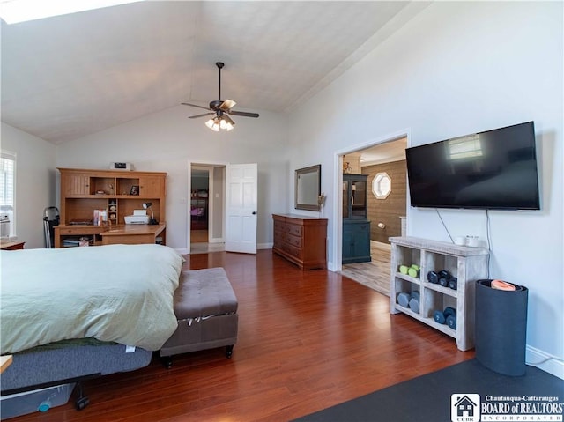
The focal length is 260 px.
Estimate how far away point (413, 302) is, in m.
2.766
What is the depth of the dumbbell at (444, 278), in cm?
248.4
